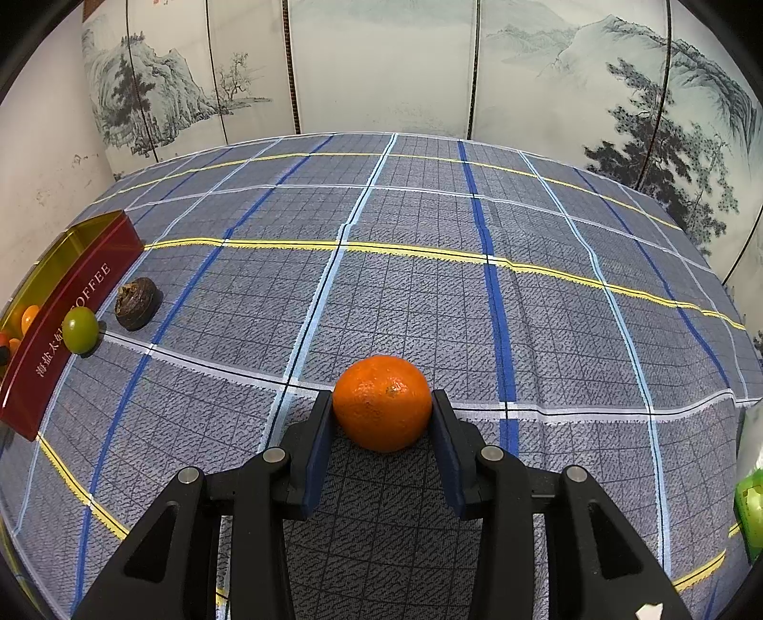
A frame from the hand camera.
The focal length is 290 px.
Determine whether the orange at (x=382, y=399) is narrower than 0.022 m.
nope

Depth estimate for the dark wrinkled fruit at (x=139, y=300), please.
Close to 14.9 cm.

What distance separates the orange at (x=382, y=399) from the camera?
About 10.0 cm.

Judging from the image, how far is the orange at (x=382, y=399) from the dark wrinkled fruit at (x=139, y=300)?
roughly 17.6 cm

